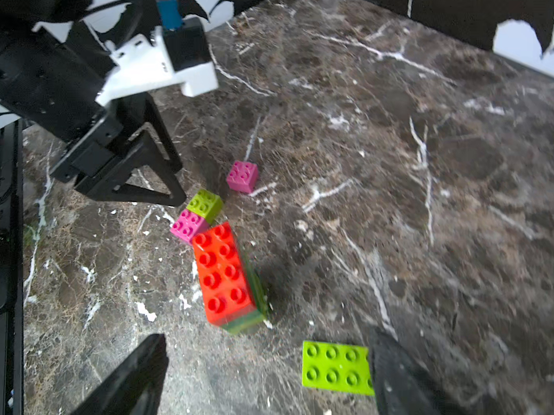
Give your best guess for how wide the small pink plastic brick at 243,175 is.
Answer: roughly 3.7 centimetres
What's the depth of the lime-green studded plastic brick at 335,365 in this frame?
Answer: Close to 22.4 centimetres.
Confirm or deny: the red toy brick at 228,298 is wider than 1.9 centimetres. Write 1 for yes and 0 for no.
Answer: 1
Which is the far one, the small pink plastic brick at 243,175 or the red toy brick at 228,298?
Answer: The more distant is the small pink plastic brick.
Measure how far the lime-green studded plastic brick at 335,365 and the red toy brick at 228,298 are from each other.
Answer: Close to 11.7 centimetres.
